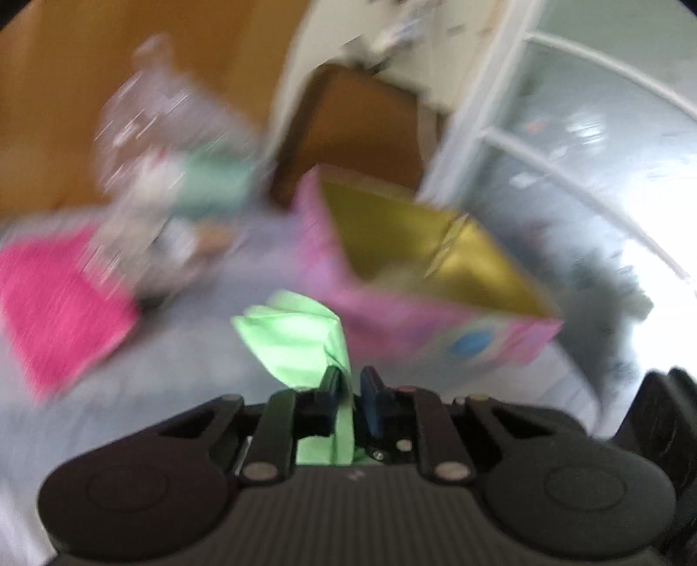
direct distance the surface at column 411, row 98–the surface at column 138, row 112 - 45.8 centimetres
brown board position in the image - column 357, row 131
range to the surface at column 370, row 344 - 26.5 centimetres
